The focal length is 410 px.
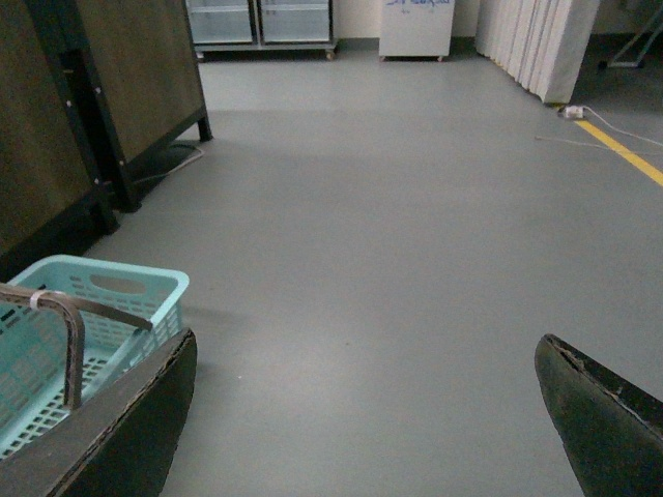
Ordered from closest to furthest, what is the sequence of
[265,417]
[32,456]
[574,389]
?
[32,456]
[574,389]
[265,417]

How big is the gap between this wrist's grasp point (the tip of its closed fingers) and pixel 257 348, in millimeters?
745

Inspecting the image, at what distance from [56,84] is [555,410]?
3.946ft

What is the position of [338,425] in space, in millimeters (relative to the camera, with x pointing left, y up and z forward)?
(-10, -280, 671)

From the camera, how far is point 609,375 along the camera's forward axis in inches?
3.13

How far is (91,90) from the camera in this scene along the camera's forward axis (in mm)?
1053

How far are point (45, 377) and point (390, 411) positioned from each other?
590 mm

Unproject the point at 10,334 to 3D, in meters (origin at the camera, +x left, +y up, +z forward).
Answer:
(0.504, -0.128, 0.641)

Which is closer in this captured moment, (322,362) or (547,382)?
(547,382)

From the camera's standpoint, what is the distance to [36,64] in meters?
0.91

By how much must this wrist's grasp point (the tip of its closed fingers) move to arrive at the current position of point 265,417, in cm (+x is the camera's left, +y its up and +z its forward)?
(11.8, -25.1, 58.4)

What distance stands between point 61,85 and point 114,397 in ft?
3.84

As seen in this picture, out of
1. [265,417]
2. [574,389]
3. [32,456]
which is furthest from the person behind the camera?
[265,417]

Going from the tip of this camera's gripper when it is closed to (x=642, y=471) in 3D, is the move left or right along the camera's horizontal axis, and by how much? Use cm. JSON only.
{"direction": "right", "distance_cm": 4.5}

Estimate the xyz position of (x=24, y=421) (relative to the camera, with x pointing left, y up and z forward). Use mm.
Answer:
(483, -265, 642)

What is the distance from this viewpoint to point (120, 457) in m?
0.07

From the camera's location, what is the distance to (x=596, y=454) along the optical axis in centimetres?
8.0

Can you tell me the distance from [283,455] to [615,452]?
2.079 ft

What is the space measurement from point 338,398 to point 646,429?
683 millimetres

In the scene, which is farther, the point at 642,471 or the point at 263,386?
the point at 263,386

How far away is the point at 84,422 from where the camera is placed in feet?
0.23

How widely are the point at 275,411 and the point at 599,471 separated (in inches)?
26.45

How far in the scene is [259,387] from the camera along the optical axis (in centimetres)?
73.5

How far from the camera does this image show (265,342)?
2.702 ft

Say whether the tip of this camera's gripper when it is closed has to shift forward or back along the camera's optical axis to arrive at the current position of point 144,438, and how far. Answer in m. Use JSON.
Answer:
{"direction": "back", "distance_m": 0.025}

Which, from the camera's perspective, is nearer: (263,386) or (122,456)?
(122,456)

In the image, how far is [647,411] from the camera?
72 millimetres
